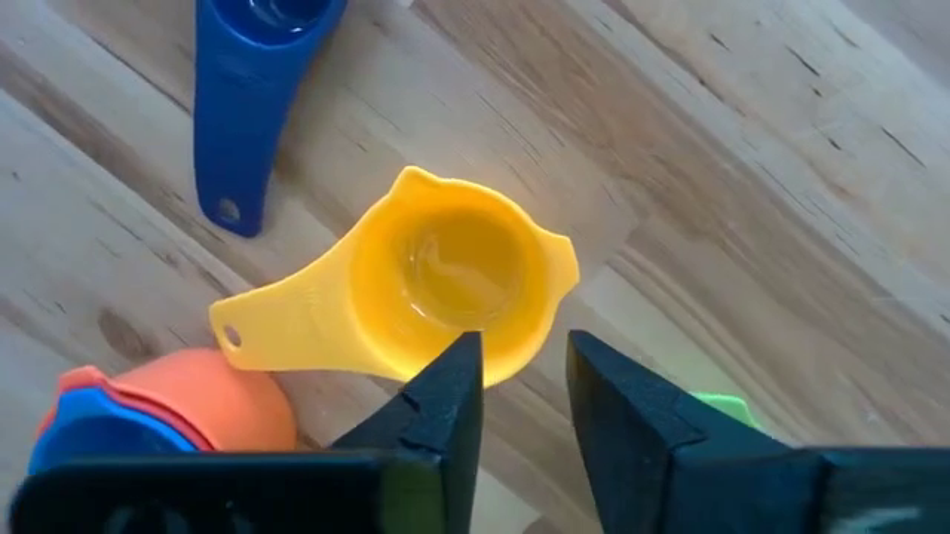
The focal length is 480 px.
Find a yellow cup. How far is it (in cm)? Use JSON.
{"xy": [462, 289], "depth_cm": 19.7}
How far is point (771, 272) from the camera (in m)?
0.183
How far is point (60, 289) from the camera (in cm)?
22.6
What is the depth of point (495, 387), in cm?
20.8
